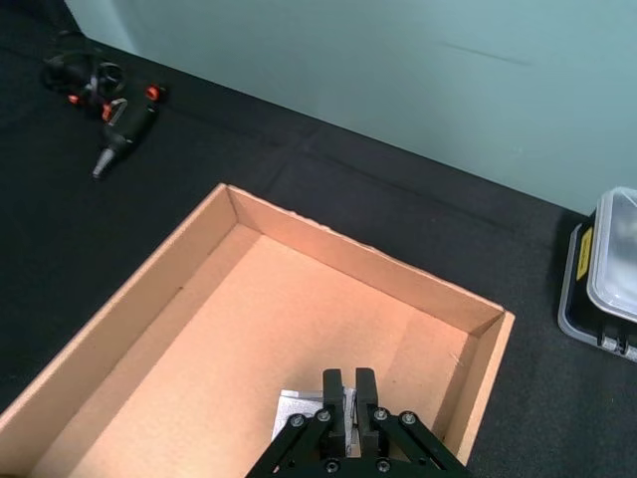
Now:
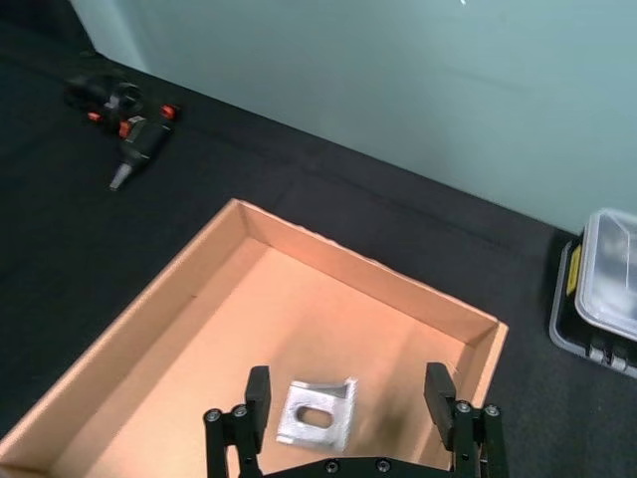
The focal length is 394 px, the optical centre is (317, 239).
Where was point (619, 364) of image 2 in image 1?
[634, 354]
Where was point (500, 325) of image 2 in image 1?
[506, 314]
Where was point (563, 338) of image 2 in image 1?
[573, 326]
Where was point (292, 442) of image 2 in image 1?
hidden
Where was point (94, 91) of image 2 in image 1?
[73, 72]
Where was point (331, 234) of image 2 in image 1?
[325, 219]
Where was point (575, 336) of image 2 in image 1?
[586, 324]
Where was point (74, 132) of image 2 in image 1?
[55, 117]
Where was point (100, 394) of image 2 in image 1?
[81, 394]
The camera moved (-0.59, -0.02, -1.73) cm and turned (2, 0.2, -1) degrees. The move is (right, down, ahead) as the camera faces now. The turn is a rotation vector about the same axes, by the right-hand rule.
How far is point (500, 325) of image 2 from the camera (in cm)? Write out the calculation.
Same point in image 1: (506, 314)
Lens distortion: small
With the camera's turn undone = (506, 314) rotated by (-2, -0.2, 1) degrees = (504, 332)
Parallax in y = 332 - 325 = 7 px, too small to triangulate
Estimated depth ≈ 22.9 cm
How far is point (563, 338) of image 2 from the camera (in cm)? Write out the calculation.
Same point in image 1: (573, 326)
Lens distortion: small
With the camera's turn undone = (573, 326) rotated by (-2, -0.2, 1) degrees = (572, 345)
Parallax in x = 572 - 563 = 9 px, too small to triangulate
Estimated depth ≈ 25.3 cm
